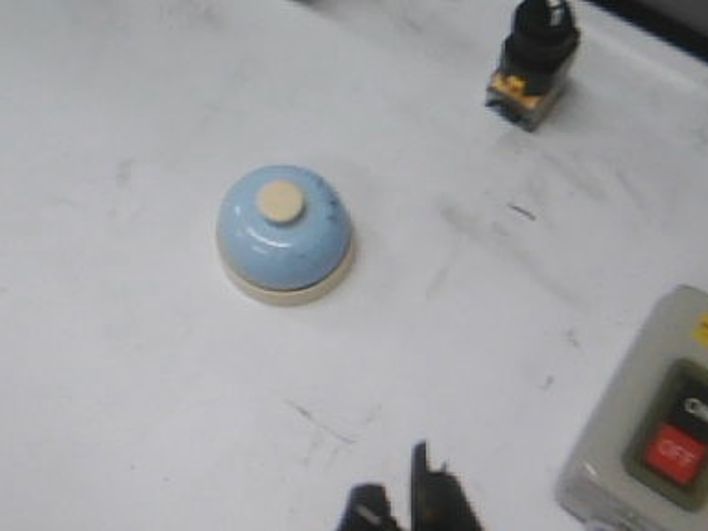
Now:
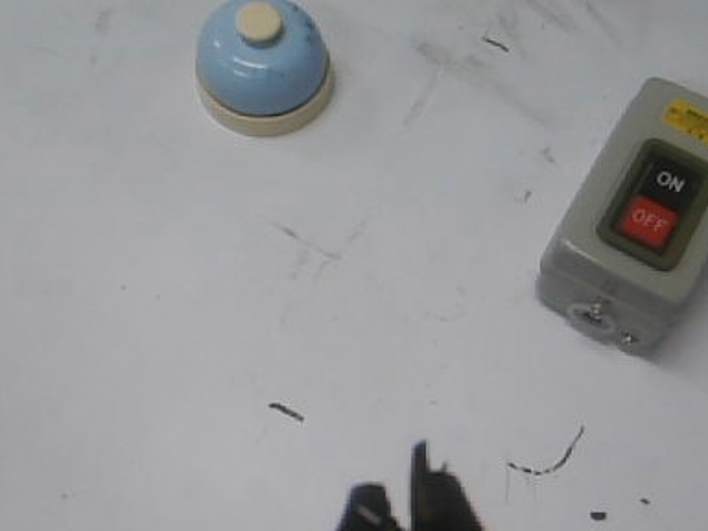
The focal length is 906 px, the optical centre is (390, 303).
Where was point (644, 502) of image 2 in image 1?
out of view
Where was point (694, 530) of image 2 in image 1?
out of view
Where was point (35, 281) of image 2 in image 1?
[40, 461]
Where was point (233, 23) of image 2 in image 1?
[255, 200]
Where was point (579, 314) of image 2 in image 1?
[599, 530]
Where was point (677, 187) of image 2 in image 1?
[706, 416]
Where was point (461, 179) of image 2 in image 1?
[482, 362]
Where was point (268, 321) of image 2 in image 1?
[276, 514]
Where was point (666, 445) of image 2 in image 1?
out of view
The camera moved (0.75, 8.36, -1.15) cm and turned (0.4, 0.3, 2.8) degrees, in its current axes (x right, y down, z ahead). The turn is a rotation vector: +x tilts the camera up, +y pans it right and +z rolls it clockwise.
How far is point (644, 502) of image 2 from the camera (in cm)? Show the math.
Same point in image 1: out of view, so can't triangulate
Depth ≈ 36.0 cm
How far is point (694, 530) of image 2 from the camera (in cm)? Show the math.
Same point in image 1: out of view, so can't triangulate
Depth ≈ 35.7 cm
